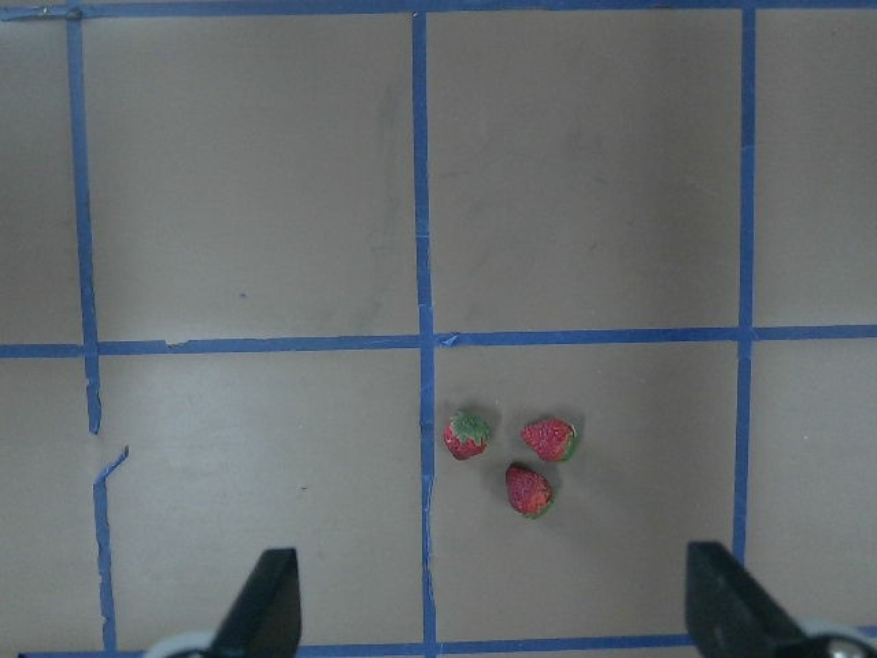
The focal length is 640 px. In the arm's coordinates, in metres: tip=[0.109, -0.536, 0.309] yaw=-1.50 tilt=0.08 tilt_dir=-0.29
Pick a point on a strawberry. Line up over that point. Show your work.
Strawberry: pixel (467, 435)
Where the gripper would land: (449, 398)
Gap right in the picture ≈ 0.011 m
Gap up in the picture ≈ -0.023 m
Picture right, in the arm's axes = (cos(yaw), sin(yaw)) = (cos(-1.50), sin(-1.50)) = (0.071, -0.997)
Picture up, in the arm's axes = (-sin(yaw), cos(yaw)) = (0.997, 0.071)
Move = gap right · picture right + gap up · picture up = 0.011 · (0.071, -0.997) + (-0.023) · (0.997, 0.071) = (-0.022, -0.013) m
Goal = tip + move = (0.109, -0.536) + (-0.022, -0.013) = (0.087, -0.549) m
Distance to move = √((-0.022)² + (-0.013)²) = 0.026 m
Already lined up (within 0.02 m)? 0.026 ≥ 0.02, so no
